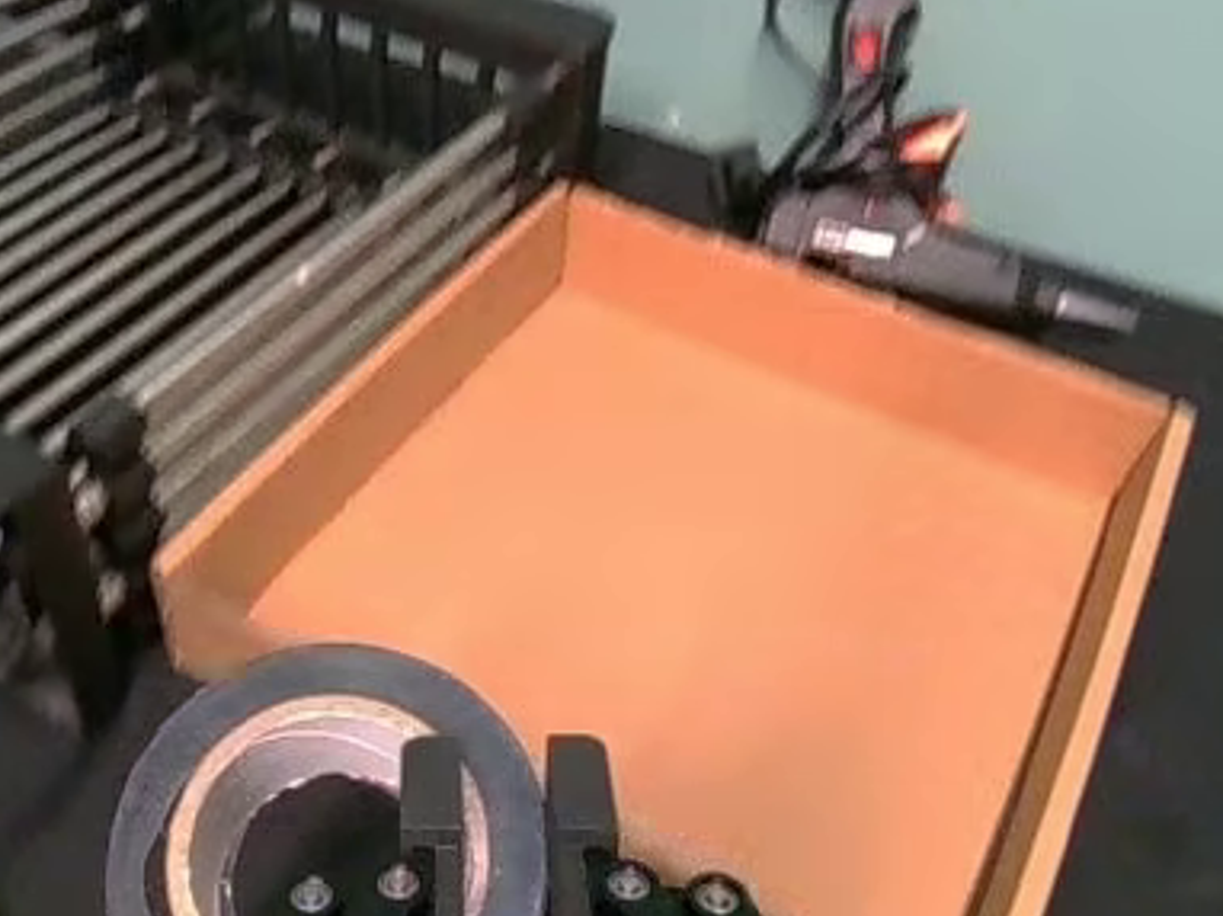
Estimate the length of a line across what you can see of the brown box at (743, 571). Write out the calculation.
Real size ≈ 20.0 cm
Edges: (373, 359), (1086, 769)
Size in pixels = √((1086 - 373)² + (769 - 359)²) = 822 px
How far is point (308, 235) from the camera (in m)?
0.46
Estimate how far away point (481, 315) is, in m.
0.40
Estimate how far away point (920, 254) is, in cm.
43.0
